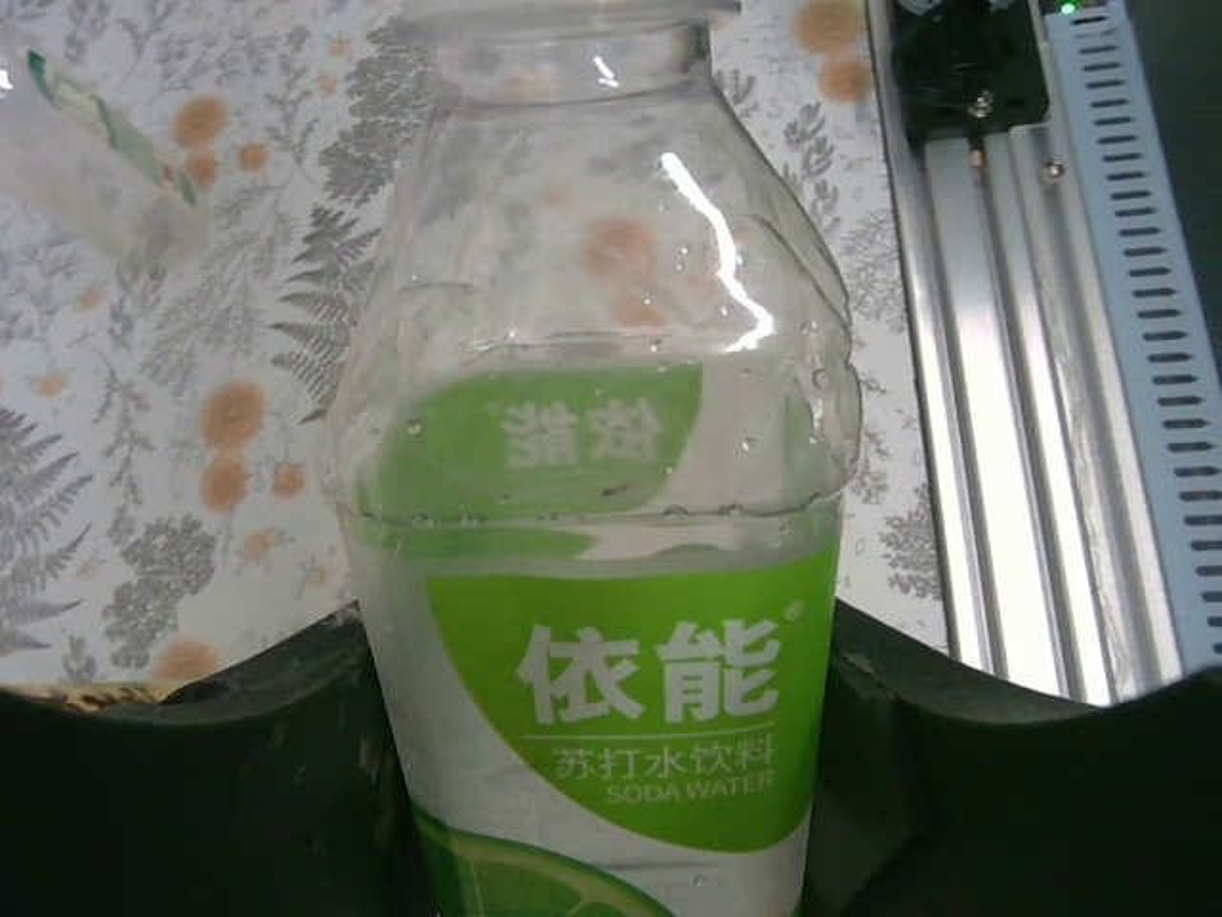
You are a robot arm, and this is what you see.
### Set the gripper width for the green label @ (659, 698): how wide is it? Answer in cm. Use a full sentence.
The real-world width of the green label @ (659, 698) is close to 3.6cm.

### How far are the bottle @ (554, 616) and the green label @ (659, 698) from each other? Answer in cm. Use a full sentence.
The distance of the bottle @ (554, 616) from the green label @ (659, 698) is about 1.4cm.

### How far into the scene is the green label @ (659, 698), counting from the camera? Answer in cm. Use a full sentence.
The z-distance from the camera to the green label @ (659, 698) is 7.4cm.

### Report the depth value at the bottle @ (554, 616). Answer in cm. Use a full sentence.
Relative to the camera, the bottle @ (554, 616) sits at a depth of 7.0cm.

